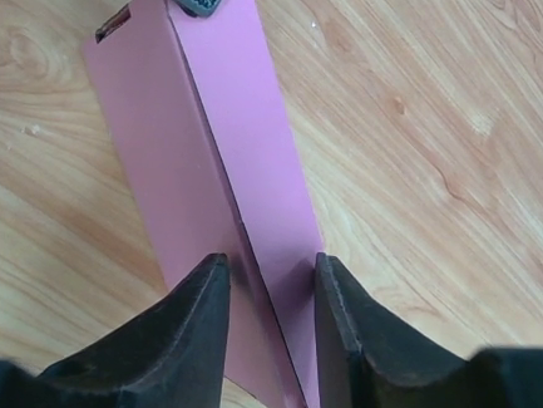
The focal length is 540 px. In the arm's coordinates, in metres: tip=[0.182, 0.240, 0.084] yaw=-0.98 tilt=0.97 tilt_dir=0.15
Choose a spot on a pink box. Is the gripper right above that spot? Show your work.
Pink box: pixel (179, 67)
Where the gripper would land: (247, 270)
Offset right in the picture ≈ -0.021 m
Offset up in the picture ≈ 0.053 m
Picture right, in the arm's axes = (cos(yaw), sin(yaw)) = (cos(-0.98), sin(-0.98)) = (0.557, -0.830)
Picture up, in the arm's axes = (-sin(yaw), cos(yaw)) = (0.830, 0.557)
Move = offset right × picture right + offset up × picture up = -0.021 × (0.557, -0.830) + 0.053 × (0.830, 0.557) = (0.032, 0.047) m
New position = tip + move = (0.182, 0.240) + (0.032, 0.047) = (0.214, 0.287) m
Length of the move = √(0.032² + 0.047²) = 0.057 m
Lined up (within 0.02 m)? 0.057 ≥ 0.02, so no
